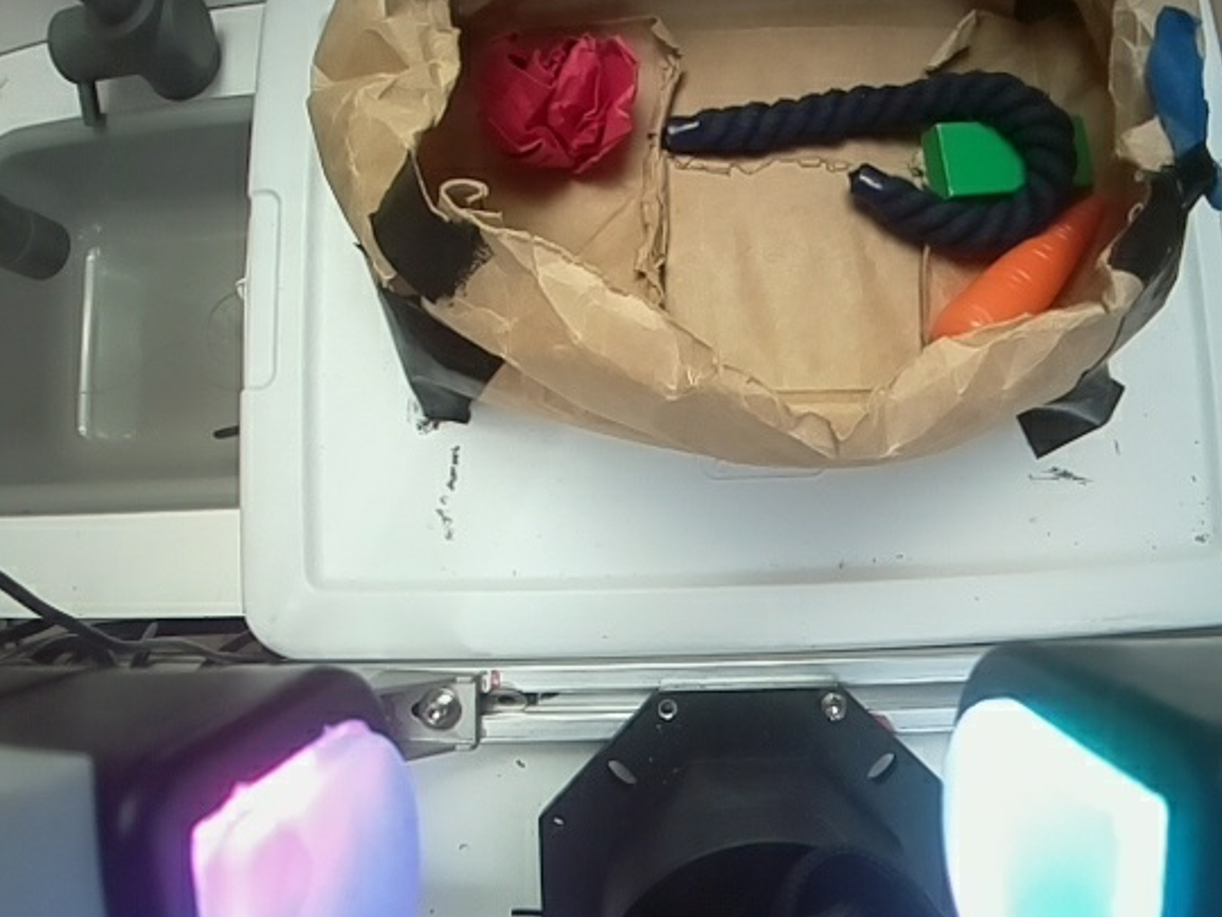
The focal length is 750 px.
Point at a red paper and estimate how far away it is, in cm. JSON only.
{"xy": [560, 96], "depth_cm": 26.0}
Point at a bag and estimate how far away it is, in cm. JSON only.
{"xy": [711, 383], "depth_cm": 16.2}
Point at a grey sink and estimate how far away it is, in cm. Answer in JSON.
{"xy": [100, 302], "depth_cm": 38.7}
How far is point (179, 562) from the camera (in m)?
0.31
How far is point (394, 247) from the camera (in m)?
0.18
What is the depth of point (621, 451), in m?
0.29
